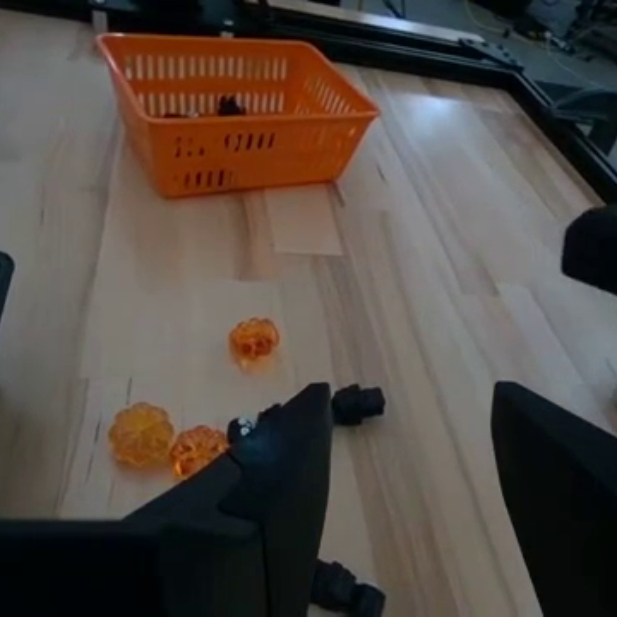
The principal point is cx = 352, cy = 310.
What translation, in cm, carries the fingertip point onto the orange ball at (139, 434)? Express it along the camera axes: x right, y down, z forward.

(-9.2, 2.7, 9.9)

